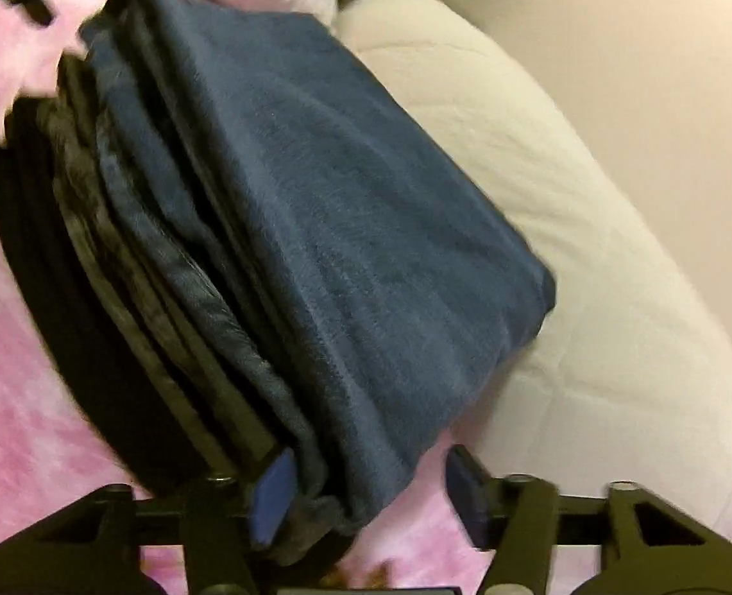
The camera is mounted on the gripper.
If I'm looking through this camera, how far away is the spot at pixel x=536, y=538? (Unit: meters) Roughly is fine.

The distance from the camera to the spot at pixel x=536, y=538 is 0.07 m.

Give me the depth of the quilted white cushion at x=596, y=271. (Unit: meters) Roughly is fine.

The distance from the camera to the quilted white cushion at x=596, y=271 is 0.42 m.

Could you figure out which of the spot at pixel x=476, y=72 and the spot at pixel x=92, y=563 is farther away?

Of the spot at pixel x=476, y=72 and the spot at pixel x=92, y=563, the one with the larger depth is the spot at pixel x=476, y=72.

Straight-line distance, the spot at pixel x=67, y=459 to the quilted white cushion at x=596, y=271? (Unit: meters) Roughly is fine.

The spot at pixel x=67, y=459 and the quilted white cushion at x=596, y=271 are 0.44 m apart.

